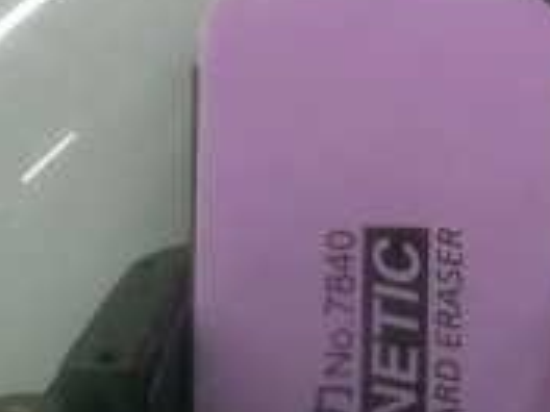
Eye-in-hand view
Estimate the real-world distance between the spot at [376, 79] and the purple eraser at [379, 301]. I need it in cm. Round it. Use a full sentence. The vector from the spot at [376, 79] to the purple eraser at [379, 301] has a length of 3 centimeters.
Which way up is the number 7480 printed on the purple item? The number printed on it is actually 7840, and it runs sideways, reading from bottom to top.
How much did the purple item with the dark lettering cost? I can't tell its price from the photo.
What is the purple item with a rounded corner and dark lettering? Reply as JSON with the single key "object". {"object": "eraser"}
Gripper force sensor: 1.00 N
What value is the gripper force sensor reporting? The gripper force sensor is reporting 1.00 N.
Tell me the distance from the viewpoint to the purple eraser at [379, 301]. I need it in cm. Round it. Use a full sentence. The range from the camera to the purple eraser at [379, 301] is 8 centimeters.
